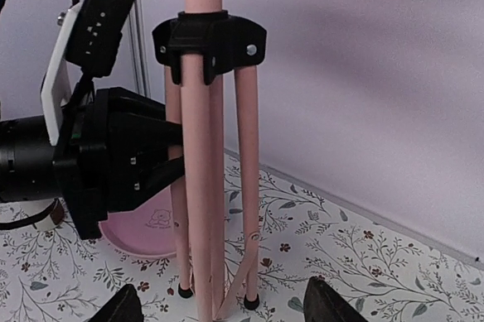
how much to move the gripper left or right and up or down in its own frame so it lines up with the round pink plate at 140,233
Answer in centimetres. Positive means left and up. [+13, -21]
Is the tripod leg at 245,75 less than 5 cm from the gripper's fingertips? No
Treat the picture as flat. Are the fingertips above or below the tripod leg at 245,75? Below
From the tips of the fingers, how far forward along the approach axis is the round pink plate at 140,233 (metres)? 0.27
